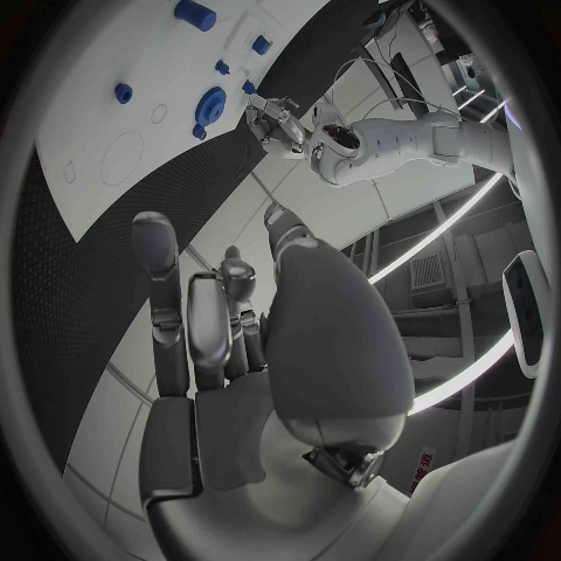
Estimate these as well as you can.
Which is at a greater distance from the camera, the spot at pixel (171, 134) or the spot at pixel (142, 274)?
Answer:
The spot at pixel (142, 274).
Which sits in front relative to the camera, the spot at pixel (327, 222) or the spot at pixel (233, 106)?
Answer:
The spot at pixel (233, 106).
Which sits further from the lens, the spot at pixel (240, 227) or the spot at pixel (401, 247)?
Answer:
The spot at pixel (401, 247).
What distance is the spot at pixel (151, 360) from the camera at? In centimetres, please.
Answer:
103.4 centimetres.
